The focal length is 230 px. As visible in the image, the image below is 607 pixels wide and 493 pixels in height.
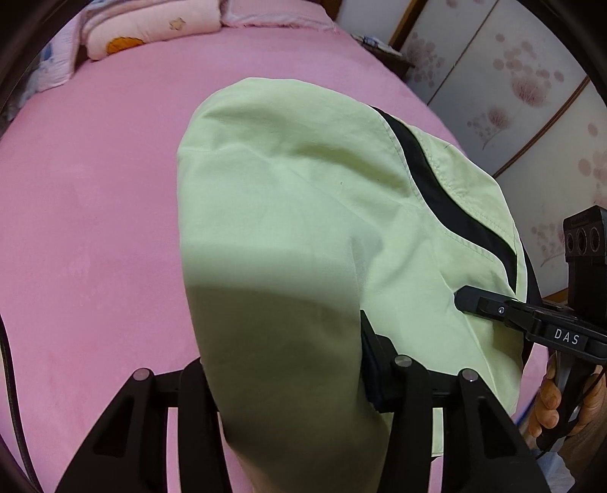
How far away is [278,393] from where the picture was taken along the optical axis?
0.07 meters

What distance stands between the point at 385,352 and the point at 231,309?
0.06m

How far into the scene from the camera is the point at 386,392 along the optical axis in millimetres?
68

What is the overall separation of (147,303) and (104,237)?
127 mm

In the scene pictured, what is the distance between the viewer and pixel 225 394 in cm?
6.8

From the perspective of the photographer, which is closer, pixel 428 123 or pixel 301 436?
pixel 301 436

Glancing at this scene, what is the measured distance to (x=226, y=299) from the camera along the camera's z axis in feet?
0.24

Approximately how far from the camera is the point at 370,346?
8.7cm

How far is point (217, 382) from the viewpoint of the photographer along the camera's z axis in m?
0.07

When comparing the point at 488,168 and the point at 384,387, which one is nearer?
the point at 384,387

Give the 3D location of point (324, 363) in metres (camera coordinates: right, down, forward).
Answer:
(0.008, 0.039, 0.078)

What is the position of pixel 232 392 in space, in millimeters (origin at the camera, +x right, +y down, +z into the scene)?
(-24, 48, 68)

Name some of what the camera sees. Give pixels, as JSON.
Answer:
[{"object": "pink bed cover", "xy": [95, 228]}]

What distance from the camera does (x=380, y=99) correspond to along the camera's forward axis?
54.4cm

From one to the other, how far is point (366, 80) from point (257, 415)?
857 millimetres

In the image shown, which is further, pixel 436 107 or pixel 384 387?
pixel 436 107

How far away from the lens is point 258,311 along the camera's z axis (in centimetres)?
7.4

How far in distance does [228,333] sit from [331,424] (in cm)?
5.3
